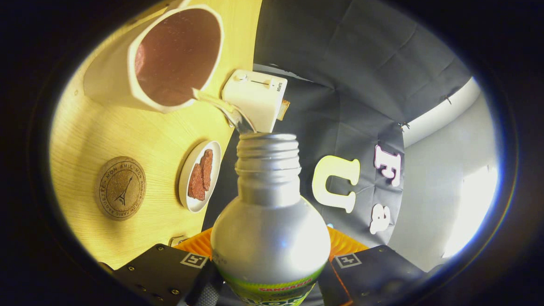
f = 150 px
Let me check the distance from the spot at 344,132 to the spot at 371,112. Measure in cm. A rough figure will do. I get 43 cm.
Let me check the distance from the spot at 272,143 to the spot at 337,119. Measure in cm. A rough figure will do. I get 91 cm.
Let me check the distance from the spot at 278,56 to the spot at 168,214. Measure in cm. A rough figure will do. I get 98 cm.
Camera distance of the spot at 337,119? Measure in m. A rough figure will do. Roughly 0.86 m from the viewpoint.
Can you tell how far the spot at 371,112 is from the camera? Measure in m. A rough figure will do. Close to 0.98 m.
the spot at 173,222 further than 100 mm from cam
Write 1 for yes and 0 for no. 1
